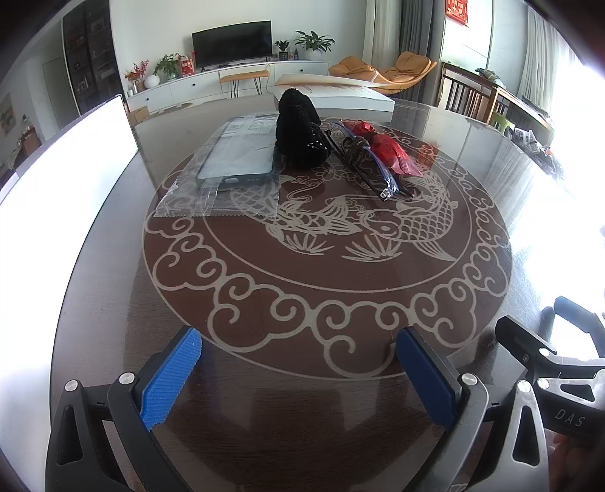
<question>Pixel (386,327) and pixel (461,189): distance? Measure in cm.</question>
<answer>About 19.7 cm.</answer>
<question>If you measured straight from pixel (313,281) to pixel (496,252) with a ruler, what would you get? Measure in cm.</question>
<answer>About 16.9 cm.</answer>
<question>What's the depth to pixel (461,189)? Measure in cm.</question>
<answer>About 20.3 cm.</answer>
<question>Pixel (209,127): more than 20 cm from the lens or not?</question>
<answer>Yes.</answer>
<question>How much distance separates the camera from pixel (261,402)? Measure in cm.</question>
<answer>About 9.8 cm.</answer>
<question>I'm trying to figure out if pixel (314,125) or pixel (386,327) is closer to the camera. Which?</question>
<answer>Pixel (386,327).</answer>
